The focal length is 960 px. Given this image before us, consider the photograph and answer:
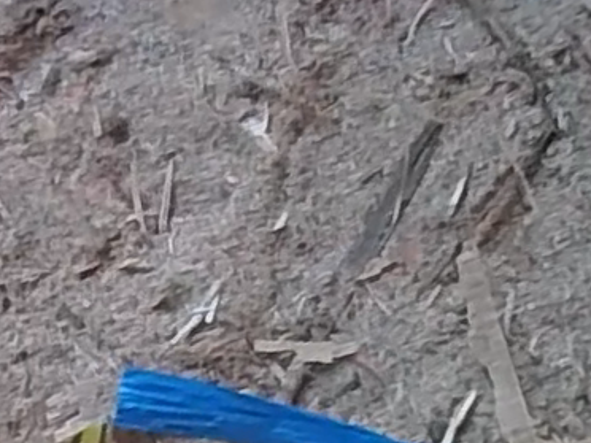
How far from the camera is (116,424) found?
48.4 centimetres

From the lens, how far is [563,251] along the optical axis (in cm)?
52.2

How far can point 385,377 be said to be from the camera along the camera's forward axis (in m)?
0.505

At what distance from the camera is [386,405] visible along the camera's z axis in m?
0.501

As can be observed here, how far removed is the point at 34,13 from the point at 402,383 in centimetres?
28.9

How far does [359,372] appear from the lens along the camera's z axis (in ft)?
1.653

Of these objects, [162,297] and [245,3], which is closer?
[162,297]

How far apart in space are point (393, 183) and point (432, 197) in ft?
0.075

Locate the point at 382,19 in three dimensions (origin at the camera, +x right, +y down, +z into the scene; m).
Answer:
(0.050, -0.117, 0.558)

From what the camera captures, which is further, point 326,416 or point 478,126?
point 478,126

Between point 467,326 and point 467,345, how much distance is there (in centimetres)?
1.0

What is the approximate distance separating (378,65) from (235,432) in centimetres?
22.0

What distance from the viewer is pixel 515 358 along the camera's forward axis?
51.0cm

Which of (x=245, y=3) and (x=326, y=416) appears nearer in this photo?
(x=326, y=416)

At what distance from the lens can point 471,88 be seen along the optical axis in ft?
1.796

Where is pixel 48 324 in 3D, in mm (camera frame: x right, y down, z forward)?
(-131, 55, 503)

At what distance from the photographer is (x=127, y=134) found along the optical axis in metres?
0.532

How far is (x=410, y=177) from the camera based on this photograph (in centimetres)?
53.3

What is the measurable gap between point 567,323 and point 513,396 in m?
0.051

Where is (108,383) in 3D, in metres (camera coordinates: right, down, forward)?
(-0.096, 0.083, 0.491)

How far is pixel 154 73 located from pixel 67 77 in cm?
4.9
